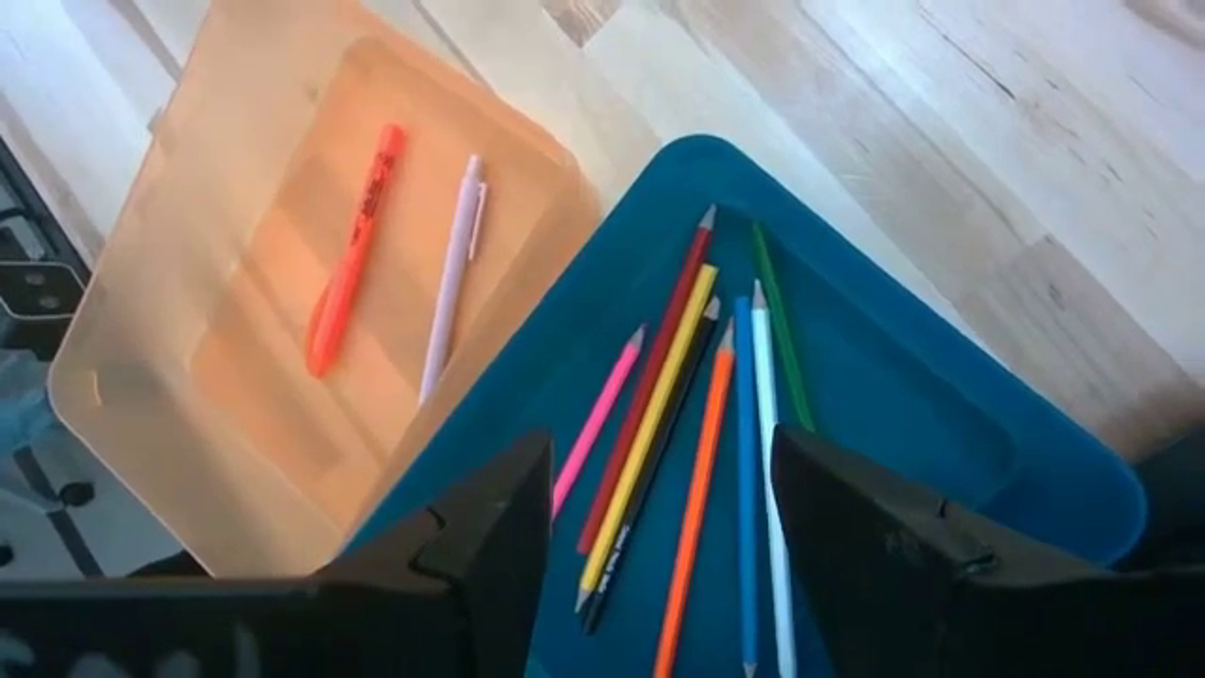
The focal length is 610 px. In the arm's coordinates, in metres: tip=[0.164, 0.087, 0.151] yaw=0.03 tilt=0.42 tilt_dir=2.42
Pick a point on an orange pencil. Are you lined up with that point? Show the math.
Orange pencil: at (722, 373)
Spot straight below the gripper: (744, 358)
Error right in the image ≈ -0.009 m
Error up in the image ≈ -0.007 m
Image right, in the arm's axes = (cos(yaw), sin(yaw)) = (cos(0.03), sin(0.03)) = (1.000, 0.030)
Image up, in the arm's axes = (-sin(yaw), cos(yaw)) = (-0.030, 1.000)
Move = error right × image right + error up × image up = -0.009 × (1.000, 0.030) + (-0.007) × (-0.030, 1.000) = (-0.009, -0.007) m
Goal = tip + move = (0.164, 0.087) + (-0.009, -0.007) = (0.155, 0.080) m
Length of the move = √((-0.009)² + (-0.007)²) = 0.011 m
Lined up (within 0.02 m)? 0.011 < 0.02, so yes
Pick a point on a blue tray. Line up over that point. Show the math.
Blue tray: at (917, 402)
Spot straight below the gripper: (744, 358)
Error right in the image ≈ 0.070 m
Error up in the image ≈ -0.016 m
Image right, in the arm's axes = (cos(yaw), sin(yaw)) = (cos(0.03), sin(0.03)) = (1.000, 0.030)
Image up, in the arm's axes = (-sin(yaw), cos(yaw)) = (-0.030, 1.000)
Move = error right × image right + error up × image up = 0.070 × (1.000, 0.030) + (-0.016) × (-0.030, 1.000) = (0.070, -0.014) m
Goal = tip + move = (0.164, 0.087) + (0.070, -0.014) = (0.234, 0.073) m
Length of the move = √(0.070² + (-0.014)²) = 0.071 m
Lined up before moving (within 0.02 m)? 0.071 ≥ 0.02, so no
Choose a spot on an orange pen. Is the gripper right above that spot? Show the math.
Orange pen: at (332, 309)
Spot straight below the gripper: (744, 358)
Error right in the image ≈ -0.218 m
Error up in the image ≈ 0.019 m
Image right, in the arm's axes = (cos(yaw), sin(yaw)) = (cos(0.03), sin(0.03)) = (1.000, 0.030)
Image up, in the arm's axes = (-sin(yaw), cos(yaw)) = (-0.030, 1.000)
Move = error right × image right + error up × image up = -0.218 × (1.000, 0.030) + 0.019 × (-0.030, 1.000) = (-0.219, 0.012) m
Goal = tip + move = (0.164, 0.087) + (-0.219, 0.012) = (-0.055, 0.099) m
Length of the move = √((-0.219)² + 0.012²) = 0.219 m
Lined up (within 0.02 m)? 0.219 ≥ 0.02, so no
